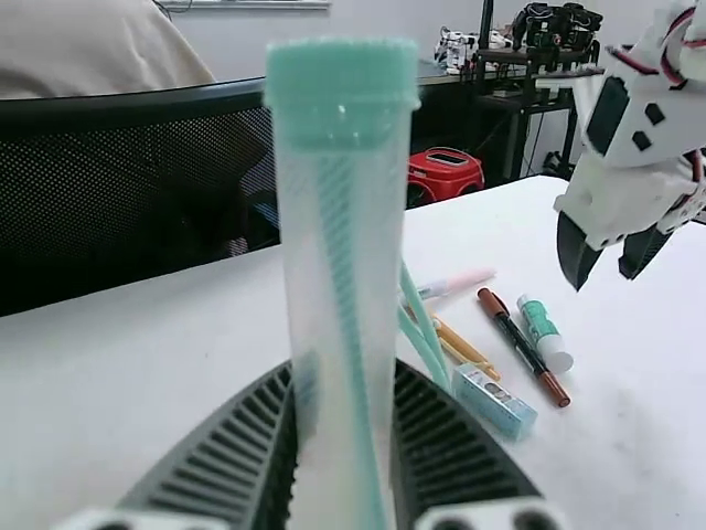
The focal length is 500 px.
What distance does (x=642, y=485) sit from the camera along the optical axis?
0.903 feet

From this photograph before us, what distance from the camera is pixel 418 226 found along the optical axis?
60.2 cm

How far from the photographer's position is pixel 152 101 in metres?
0.464

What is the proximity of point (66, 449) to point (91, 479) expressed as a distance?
0.035 m

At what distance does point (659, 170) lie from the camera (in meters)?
0.271

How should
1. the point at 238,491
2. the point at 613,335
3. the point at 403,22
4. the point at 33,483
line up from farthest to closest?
the point at 403,22 → the point at 613,335 → the point at 33,483 → the point at 238,491

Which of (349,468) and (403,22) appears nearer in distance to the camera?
(349,468)

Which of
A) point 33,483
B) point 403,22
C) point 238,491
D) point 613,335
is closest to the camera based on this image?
point 238,491

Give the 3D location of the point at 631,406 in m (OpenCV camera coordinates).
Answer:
(0.181, 0.090, 0.327)

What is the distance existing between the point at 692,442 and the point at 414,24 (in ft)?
9.761

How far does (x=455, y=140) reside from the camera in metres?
2.530

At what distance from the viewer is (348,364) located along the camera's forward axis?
0.361 ft

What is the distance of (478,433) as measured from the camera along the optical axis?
10.4 centimetres

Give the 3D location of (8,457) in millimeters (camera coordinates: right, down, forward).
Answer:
(-216, 118, 310)

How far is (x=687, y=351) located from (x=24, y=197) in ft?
1.906

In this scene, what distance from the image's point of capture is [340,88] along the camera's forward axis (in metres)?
0.085

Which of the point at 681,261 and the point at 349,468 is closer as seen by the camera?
the point at 349,468

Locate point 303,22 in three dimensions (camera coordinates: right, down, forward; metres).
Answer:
(-0.257, -1.250, 2.543)

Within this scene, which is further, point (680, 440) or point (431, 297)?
point (431, 297)

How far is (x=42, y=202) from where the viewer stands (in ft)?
1.555

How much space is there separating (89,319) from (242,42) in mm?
2313

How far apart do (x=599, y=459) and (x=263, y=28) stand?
8.469 feet

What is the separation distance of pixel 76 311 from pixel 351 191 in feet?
1.452
